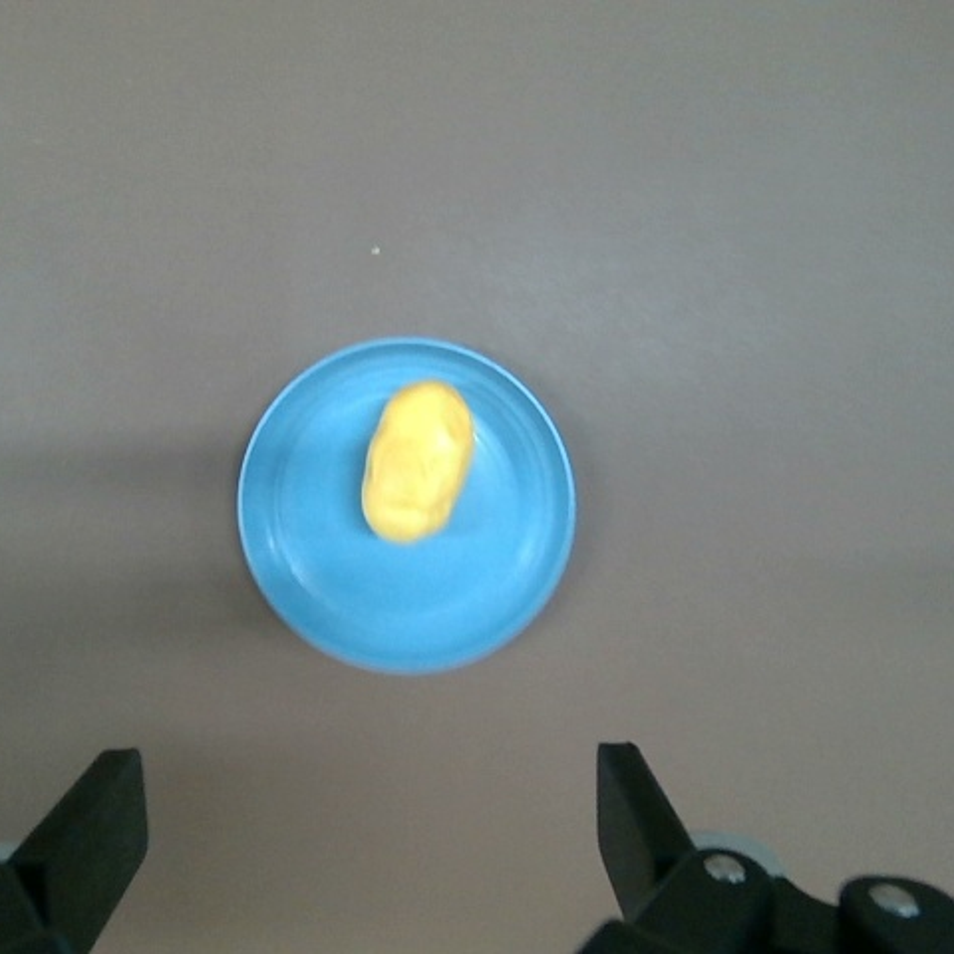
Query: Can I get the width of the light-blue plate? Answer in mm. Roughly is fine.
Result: ~197 mm.
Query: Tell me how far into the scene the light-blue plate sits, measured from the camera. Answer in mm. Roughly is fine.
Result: ~468 mm.
